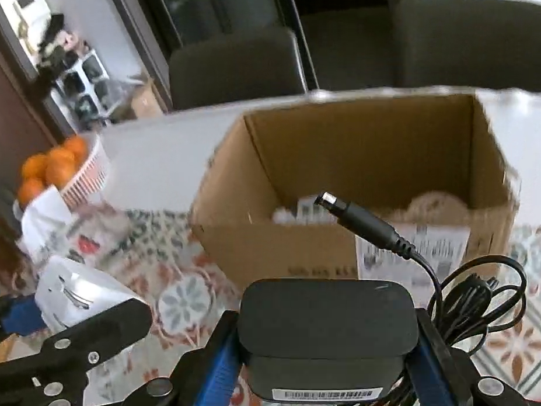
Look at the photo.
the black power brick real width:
5.1 cm.
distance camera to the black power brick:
9.8 cm.
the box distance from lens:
38.7 cm.
